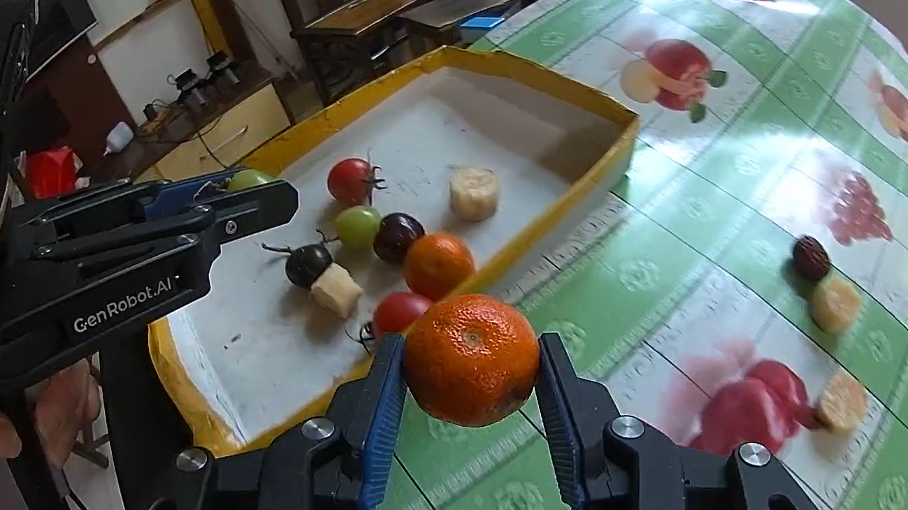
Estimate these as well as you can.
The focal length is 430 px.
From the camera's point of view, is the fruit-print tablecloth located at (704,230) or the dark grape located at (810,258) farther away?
fruit-print tablecloth

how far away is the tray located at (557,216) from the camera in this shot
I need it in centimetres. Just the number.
21.0

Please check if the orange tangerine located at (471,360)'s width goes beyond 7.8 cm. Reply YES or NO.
NO

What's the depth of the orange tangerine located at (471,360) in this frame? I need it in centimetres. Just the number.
10.0

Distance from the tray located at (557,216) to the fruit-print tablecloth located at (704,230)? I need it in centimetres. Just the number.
10.0

